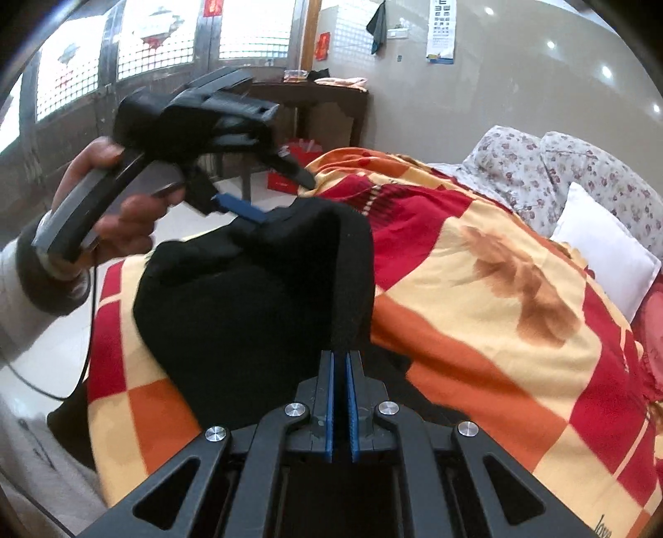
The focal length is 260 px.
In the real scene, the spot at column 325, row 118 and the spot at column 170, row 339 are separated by 2.08 metres, point to point.
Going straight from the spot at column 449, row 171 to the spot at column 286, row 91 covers 1.03 metres.
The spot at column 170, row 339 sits 0.19 metres from the camera.
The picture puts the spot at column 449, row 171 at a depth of 0.77 metres.
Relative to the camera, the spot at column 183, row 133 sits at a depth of 0.13 metres.
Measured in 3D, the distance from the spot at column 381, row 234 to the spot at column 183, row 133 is 0.27 metres.
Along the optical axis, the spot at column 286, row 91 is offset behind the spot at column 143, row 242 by 0.94 metres.
